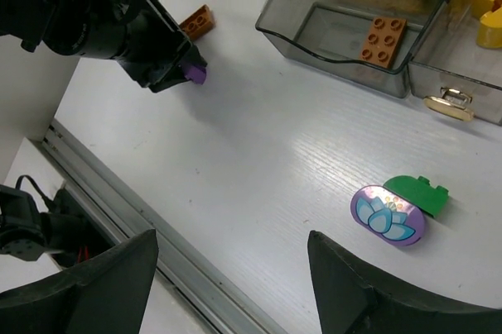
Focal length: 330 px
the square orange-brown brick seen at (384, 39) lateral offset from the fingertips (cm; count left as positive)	-14
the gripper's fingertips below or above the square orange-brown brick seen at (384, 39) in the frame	below
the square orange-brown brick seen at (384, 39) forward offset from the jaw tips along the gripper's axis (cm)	24
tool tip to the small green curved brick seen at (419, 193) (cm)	19
